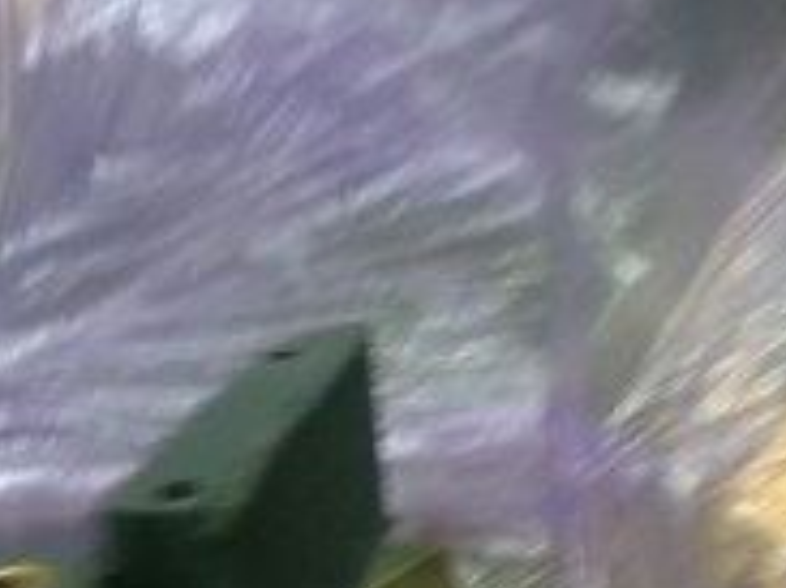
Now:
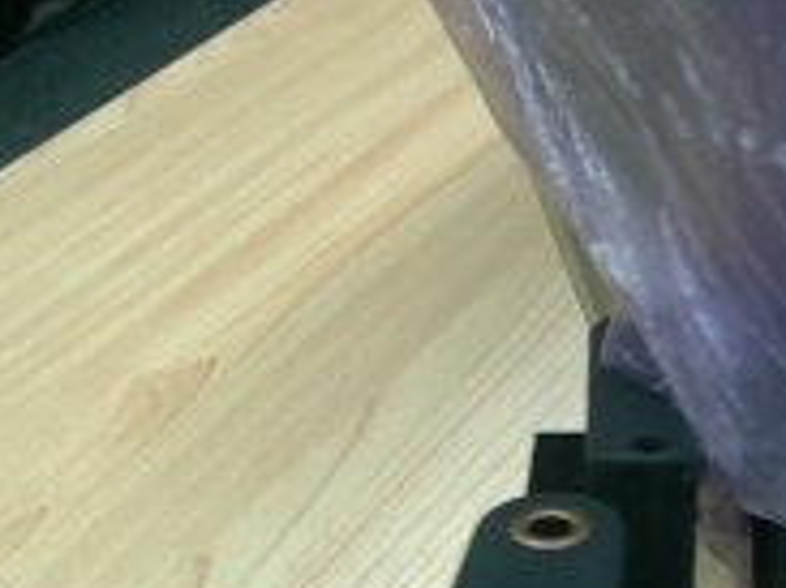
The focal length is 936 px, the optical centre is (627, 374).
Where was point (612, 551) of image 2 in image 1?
on the gripper
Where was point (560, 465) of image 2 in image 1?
on the gripper
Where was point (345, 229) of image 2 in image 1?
out of view
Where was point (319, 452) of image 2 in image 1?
out of view
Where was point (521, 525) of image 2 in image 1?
on the gripper
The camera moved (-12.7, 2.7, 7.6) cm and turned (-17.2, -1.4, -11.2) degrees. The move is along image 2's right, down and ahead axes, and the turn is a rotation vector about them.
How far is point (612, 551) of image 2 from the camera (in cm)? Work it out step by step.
Same point in image 1: it moves with the camera, so can't triangulate
Depth by eye: about 7.1 cm
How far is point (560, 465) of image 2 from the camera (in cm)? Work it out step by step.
Same point in image 1: it moves with the camera, so can't triangulate
Depth by eye: about 9.5 cm
